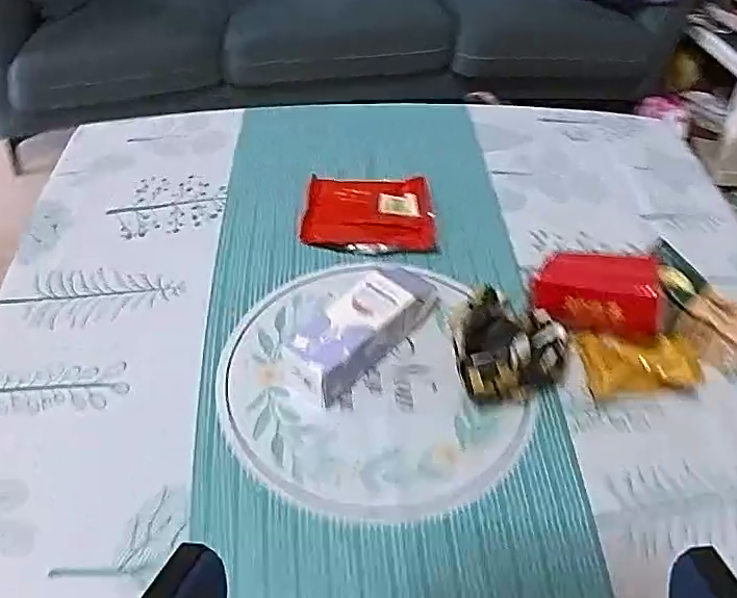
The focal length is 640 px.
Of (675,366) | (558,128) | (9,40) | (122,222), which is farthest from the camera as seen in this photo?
(9,40)

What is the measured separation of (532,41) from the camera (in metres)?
1.59

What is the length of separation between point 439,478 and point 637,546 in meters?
0.12

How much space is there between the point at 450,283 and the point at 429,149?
178 mm

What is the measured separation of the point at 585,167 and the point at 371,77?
115.4 centimetres

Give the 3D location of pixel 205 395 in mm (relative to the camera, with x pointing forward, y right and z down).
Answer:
(391, -103, 58)

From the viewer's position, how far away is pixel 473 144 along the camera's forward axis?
59.8 centimetres

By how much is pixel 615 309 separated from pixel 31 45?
1636 millimetres

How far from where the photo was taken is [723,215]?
0.55m

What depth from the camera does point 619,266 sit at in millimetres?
402

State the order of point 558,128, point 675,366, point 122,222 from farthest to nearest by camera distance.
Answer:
point 558,128
point 122,222
point 675,366

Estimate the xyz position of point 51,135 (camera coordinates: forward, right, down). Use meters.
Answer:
(1.804, -1.002, -0.530)

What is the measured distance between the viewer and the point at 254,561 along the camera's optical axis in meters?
0.32

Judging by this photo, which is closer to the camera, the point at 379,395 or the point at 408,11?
the point at 379,395

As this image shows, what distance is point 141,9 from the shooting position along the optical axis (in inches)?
61.53

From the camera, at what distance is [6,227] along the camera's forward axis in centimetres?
151.3

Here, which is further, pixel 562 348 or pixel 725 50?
pixel 725 50

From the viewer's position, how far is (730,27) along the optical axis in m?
1.67

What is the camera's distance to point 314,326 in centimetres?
38.6

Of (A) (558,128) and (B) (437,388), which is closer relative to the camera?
(B) (437,388)

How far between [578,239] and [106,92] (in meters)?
1.38

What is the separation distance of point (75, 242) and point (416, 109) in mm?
354

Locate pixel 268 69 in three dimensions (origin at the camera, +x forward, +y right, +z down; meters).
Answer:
(1.535, -0.262, -0.579)
